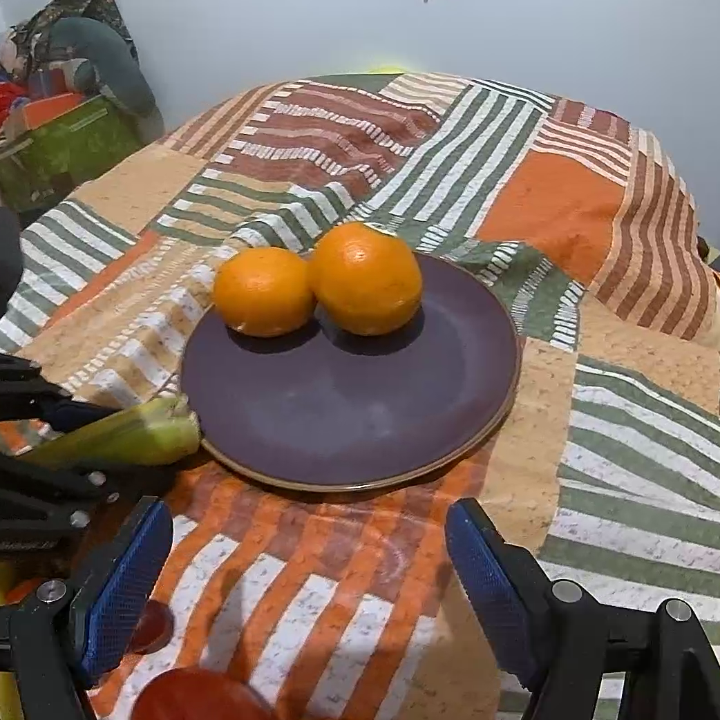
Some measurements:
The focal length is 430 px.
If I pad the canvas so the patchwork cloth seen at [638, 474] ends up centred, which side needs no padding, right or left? left
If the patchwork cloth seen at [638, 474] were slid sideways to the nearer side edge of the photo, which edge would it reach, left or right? right
